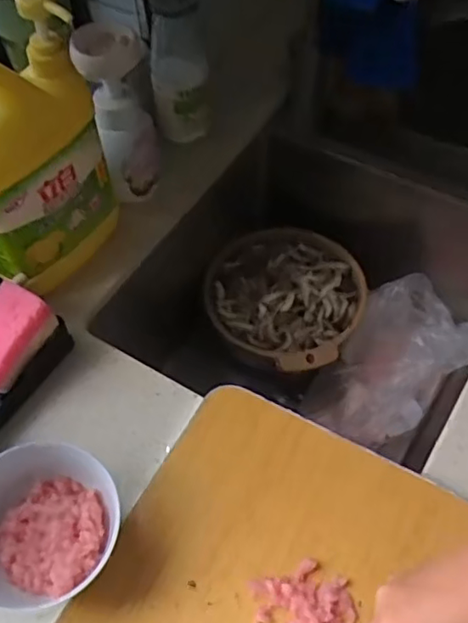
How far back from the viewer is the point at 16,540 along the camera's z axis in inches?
17.12

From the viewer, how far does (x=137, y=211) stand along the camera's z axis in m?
0.70

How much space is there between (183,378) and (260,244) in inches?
8.32

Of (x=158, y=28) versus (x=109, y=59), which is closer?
(x=109, y=59)

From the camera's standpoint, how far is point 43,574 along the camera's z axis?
0.42 metres

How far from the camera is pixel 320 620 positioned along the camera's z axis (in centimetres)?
41.5

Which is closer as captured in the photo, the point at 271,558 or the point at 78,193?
the point at 271,558

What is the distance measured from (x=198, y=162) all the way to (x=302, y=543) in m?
0.49

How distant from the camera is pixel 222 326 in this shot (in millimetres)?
762

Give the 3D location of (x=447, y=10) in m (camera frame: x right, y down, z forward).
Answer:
(0.295, -0.416, 0.894)

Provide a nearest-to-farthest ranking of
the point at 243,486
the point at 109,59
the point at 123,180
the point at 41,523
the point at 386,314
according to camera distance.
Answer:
the point at 41,523, the point at 243,486, the point at 109,59, the point at 123,180, the point at 386,314

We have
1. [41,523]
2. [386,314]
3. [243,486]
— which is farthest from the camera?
[386,314]

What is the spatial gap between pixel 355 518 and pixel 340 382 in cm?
25.6

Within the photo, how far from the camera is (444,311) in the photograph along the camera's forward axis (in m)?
0.65

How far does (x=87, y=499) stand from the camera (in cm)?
45.5

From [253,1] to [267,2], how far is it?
0.058ft

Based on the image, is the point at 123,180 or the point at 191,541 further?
the point at 123,180

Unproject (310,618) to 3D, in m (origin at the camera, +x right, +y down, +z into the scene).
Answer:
(0.055, 0.220, 0.415)

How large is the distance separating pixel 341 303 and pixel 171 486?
377 millimetres

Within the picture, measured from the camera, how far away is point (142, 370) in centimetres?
56.5

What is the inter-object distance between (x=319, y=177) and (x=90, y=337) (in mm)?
404

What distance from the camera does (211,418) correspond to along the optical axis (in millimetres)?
532

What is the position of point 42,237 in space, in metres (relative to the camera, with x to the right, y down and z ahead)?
(-0.179, -0.069, 0.560)
